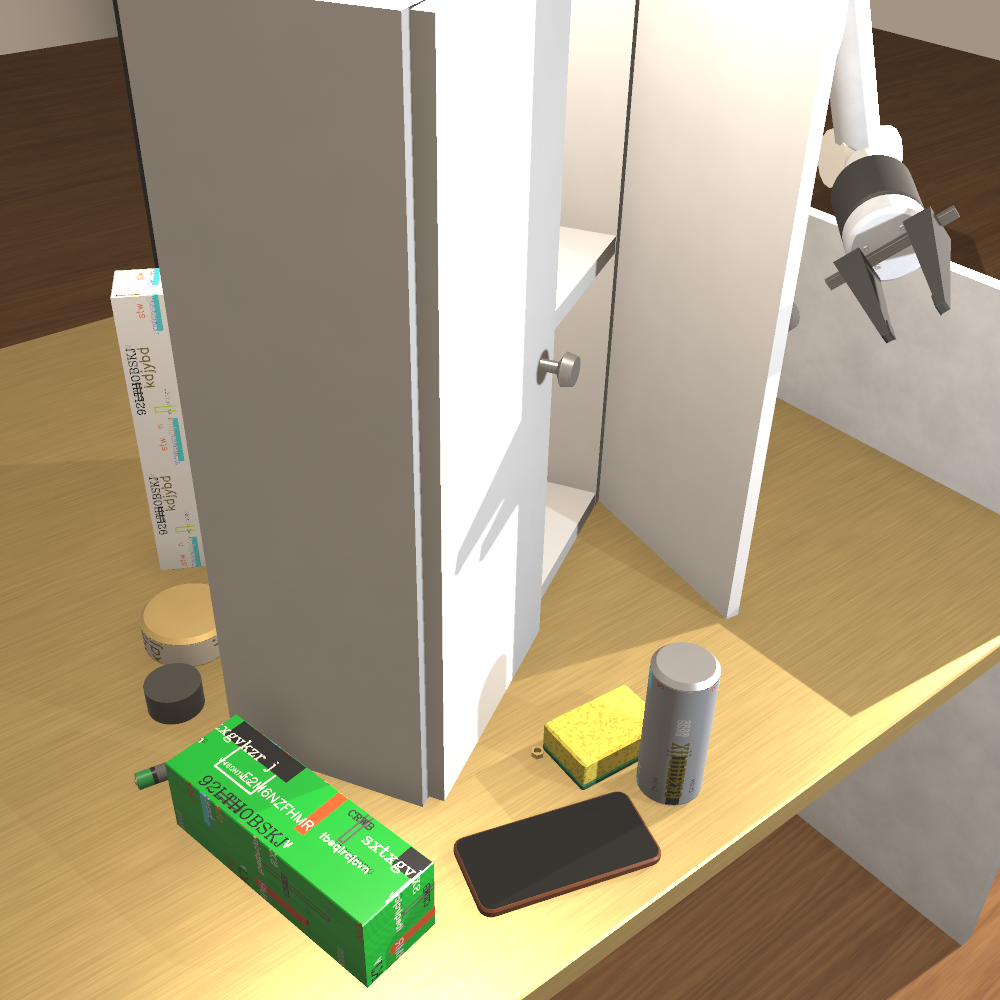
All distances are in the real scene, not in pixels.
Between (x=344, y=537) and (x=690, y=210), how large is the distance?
42.9 cm

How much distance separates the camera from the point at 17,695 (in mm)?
1044

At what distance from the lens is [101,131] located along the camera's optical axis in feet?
13.532

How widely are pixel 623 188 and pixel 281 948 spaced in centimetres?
70.5

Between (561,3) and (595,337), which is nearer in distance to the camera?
(561,3)

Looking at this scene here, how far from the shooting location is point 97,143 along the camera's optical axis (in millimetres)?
4026

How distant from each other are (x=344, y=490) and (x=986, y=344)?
761 millimetres

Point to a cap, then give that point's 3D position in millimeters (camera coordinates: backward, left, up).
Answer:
(174,693), at (-1013, 275, -164)

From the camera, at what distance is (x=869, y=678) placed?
1.082m

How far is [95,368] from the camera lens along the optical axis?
1.514 metres

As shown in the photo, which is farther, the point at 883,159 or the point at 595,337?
the point at 595,337

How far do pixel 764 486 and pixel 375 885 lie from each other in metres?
0.700

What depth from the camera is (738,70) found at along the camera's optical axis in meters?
0.917

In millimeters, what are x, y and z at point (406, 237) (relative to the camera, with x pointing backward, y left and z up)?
(-673, 53, 148)

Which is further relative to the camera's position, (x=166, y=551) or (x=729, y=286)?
(x=166, y=551)

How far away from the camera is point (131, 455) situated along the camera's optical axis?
53.32 inches

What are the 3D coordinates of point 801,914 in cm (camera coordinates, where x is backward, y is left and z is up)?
(-161.2, -40.6, -55.8)

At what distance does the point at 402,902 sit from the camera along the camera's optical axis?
2.661 ft
